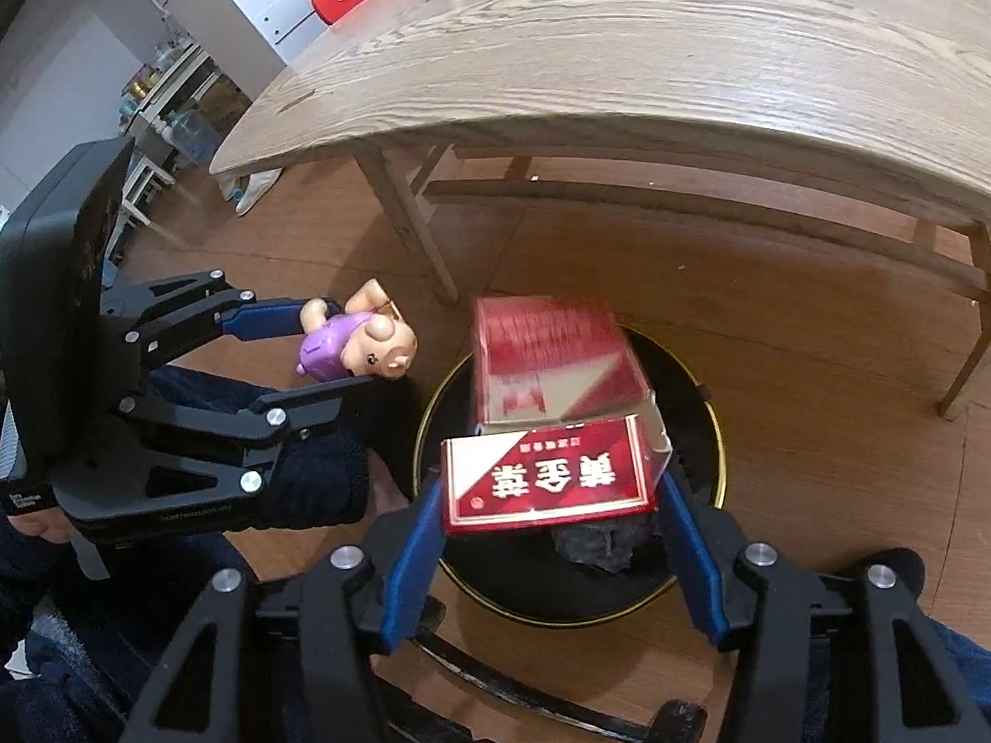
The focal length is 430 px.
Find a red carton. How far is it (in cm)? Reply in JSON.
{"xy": [550, 475], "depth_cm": 10.9}
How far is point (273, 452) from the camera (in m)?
0.117
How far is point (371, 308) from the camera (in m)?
0.170
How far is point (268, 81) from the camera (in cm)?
93.2
